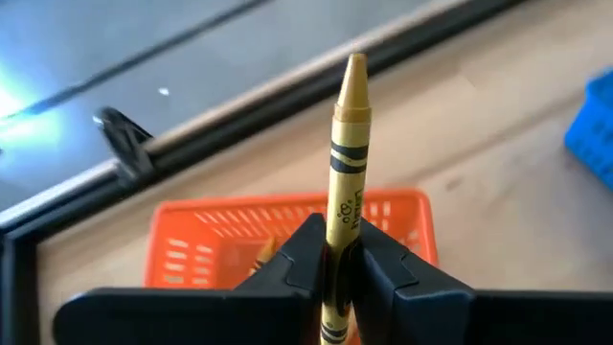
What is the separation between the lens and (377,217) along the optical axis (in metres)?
0.173

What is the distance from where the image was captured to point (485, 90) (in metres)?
0.235

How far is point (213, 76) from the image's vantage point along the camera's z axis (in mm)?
1458

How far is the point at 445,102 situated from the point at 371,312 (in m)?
0.206

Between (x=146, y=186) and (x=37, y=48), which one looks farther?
(x=37, y=48)

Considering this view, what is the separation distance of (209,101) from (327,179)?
51.45 inches

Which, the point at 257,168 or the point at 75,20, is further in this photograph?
the point at 75,20

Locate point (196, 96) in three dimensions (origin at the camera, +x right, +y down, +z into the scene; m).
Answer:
(-0.515, -0.364, 1.428)

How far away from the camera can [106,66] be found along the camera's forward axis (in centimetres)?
160.7

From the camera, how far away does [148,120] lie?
1420mm

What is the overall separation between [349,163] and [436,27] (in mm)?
231

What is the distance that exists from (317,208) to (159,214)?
89mm

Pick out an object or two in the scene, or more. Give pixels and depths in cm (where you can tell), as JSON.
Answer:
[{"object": "yellow paper-wrapped wax crayon", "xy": [346, 152], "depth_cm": 7.2}, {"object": "orange mesh plastic basket", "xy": [403, 219]}]

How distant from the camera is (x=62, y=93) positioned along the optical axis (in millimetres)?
1591

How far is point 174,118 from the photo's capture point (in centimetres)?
140.0

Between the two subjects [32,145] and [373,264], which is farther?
[32,145]

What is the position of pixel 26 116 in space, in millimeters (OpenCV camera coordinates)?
(-1444, -301, 1572)

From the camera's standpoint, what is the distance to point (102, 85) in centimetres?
156.3
